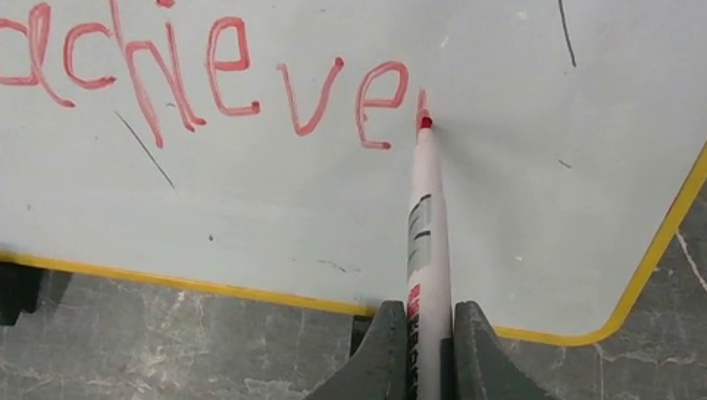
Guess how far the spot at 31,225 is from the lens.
26.1 cm.
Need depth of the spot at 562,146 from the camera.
18.6 cm.
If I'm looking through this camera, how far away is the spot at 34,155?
23.5 cm.
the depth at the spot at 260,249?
24.5 cm.
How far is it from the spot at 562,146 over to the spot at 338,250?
9.2 cm.
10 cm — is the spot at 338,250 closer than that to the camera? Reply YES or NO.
NO.
